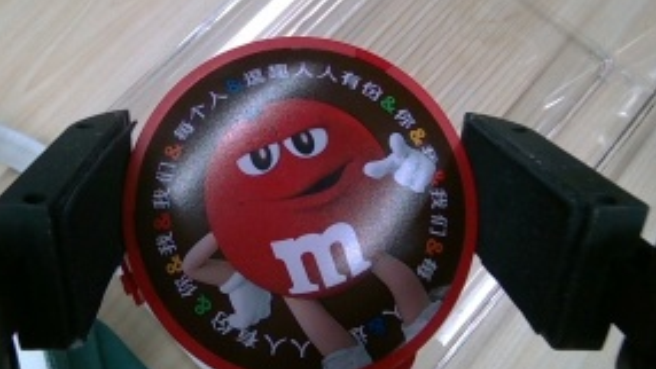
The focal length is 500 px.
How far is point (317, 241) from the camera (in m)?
0.080
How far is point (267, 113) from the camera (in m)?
0.086
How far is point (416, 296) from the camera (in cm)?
7.9
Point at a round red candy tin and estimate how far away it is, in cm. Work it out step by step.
Pixel: (301, 205)
Endpoints: (127, 208), (473, 220)
Apparent size = sqrt((473 - 127)^2 + (220 - 208)^2) = 346 px
True size ≈ 5.8 cm
Depth = focal length * true size / apparent size = 500 * 5.8 / 346 = 8.4 cm
